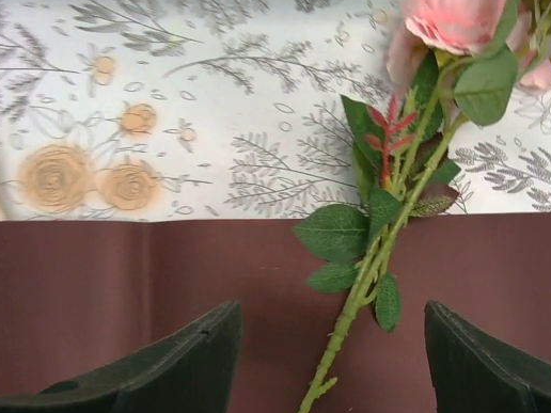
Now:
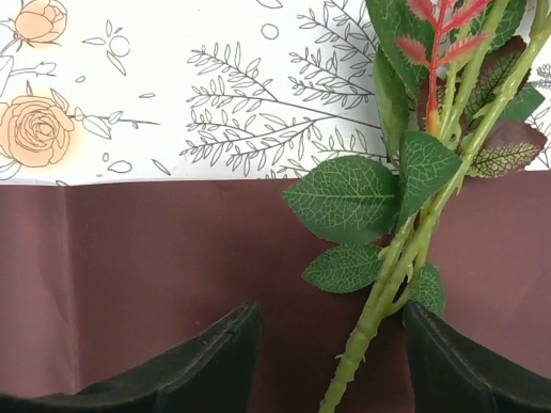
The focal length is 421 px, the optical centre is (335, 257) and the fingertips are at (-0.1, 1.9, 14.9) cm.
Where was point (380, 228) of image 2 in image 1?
[356, 251]
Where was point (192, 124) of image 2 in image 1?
[233, 183]
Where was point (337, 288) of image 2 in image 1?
[328, 290]
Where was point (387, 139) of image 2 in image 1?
[360, 193]
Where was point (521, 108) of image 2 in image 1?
[446, 175]
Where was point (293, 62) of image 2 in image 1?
[299, 145]
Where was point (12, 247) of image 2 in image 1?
[107, 262]
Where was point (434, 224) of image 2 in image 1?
[390, 246]
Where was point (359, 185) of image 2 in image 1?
[342, 222]
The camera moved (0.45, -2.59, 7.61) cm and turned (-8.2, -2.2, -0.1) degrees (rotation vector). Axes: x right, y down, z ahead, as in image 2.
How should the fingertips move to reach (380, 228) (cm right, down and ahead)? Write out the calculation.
Match in image 1: (356, 251)
Lens distortion: small
Without the rotation = (356, 251) rotated by (8.2, 2.2, 0.1) degrees = (373, 190)
Shift in y = 190 − 228 = -38 px
Pixels from centre = 190 − 257 = -67 px
Depth = (focal length × move down − pixels from centre × move ahead) / shift = (421 × (-2.59) − (-67) × 7.61) / (-38) = (-1090.39 − (-509.87)) / (-38) = -580.52 / (-38) = 15.3 cm
Right of the camera = (x − centre x) × depth / focal length = (380 − 335) × 15.3 / 421 = 1.6 cm
Down from the camera = (y − centre y) × depth / focal length = (228 − 257) × 15.3 / 421 = -1.1 cm
From the fingertips = (right, down, depth) − fingertips = (1.6, -1.1, 15.3) − (-0.1, 1.9, 14.9) = (1.7, -3.0, 0.4) cm
Is that point where the fingertips would close? no
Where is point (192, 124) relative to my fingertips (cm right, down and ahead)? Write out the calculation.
Match in image 1: (233, 183)
Lens distortion: small
Without the rotation = (233, 183) rotated by (8.2, 2.2, 0.1) degrees = (247, 120)
Shift in x = 247 − 192 = 55 px
Pixels from centre = 247 − 335 = -88 px
Depth = (focal length × move right − pixels from centre × move ahead) / shift = (421 × 0.45 − (-88) × 7.61) / 55 = (189.45 − (-669.68)) / 55 = 859.13 / 55 = 15.6 cm
Right of the camera = (x − centre x) × depth / focal length = (192 − 335) × 15.6 / 421 = -5.3 cm
Down from the camera = (y − centre y) × depth / focal length = (124 − 257) × 15.6 / 421 = -4.9 cm
From the fingertips = (right, down, depth) − fingertips = (-5.3, -4.9, 15.6) − (-0.1, 1.9, 14.9) = (-5.2, -6.8, 0.7) cm
Is that point where the fingertips would close? no
